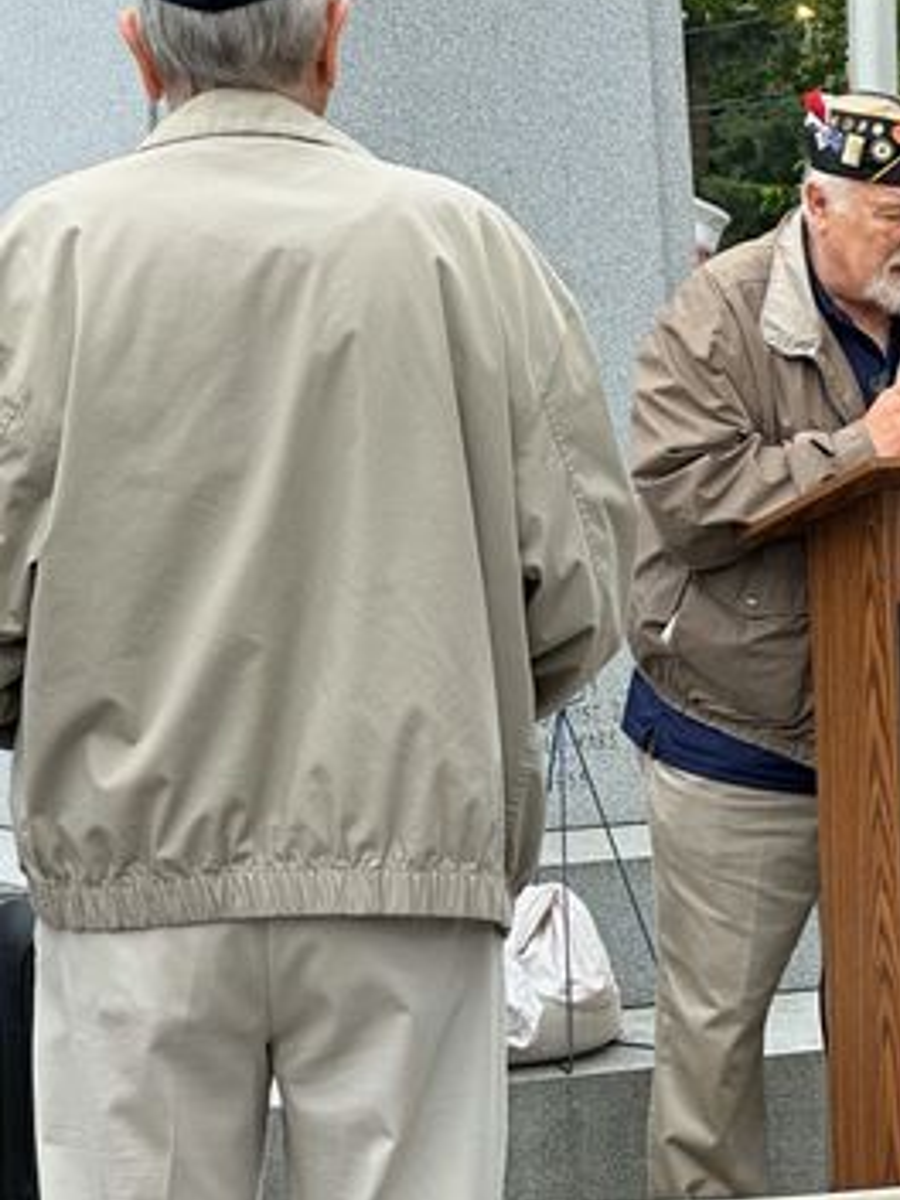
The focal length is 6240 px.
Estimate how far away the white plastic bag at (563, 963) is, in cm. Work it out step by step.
Opposite edges: (556, 881), (566, 1063)
Real size: about 31.4 cm
Size in pixels = sqrt((566 - 556)^2 + (1063 - 881)^2) = 182 px
Distance = focal length * real size / size in pixels = 6240 * 31.4 / 182 = 1076.6 cm
